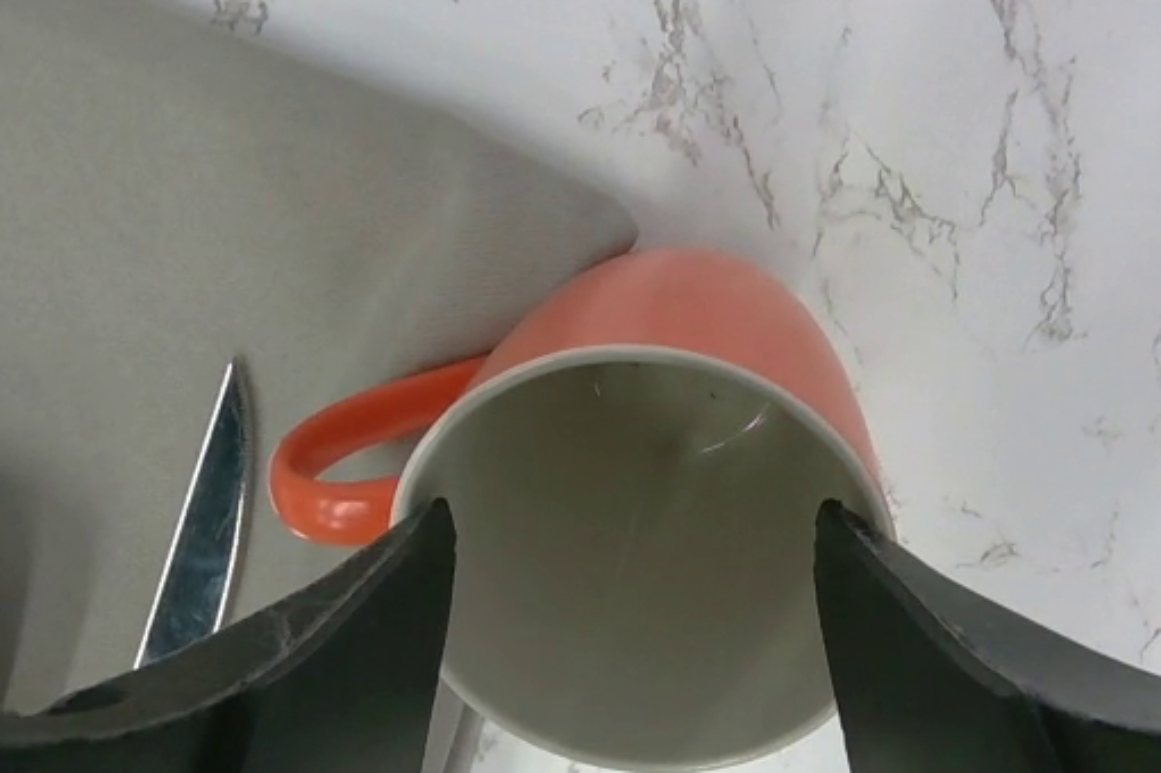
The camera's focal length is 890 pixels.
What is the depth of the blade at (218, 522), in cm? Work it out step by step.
True span ≈ 1.5 cm
Endpoints: (182, 511), (241, 529)
Apparent span = √((241 - 182)² + (529 - 511)²) = 62 px
Distance = focal length × true span / apparent span = 890 × 1.5 / 62 = 21.5 cm
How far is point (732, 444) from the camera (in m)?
0.235
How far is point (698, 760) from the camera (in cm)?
15.4
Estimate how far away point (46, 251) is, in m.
0.202
